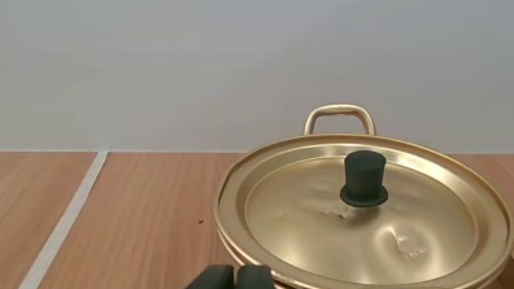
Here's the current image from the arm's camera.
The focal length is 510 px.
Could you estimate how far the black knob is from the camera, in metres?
Approximately 0.277m.
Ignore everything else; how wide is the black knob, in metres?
Approximately 0.020m.
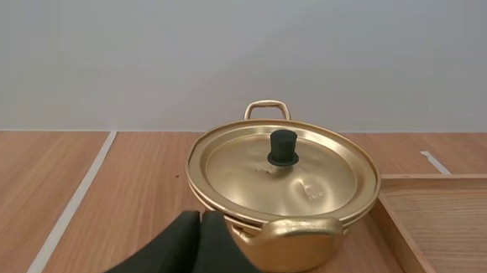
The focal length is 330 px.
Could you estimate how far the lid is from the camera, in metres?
Approximately 0.278m.
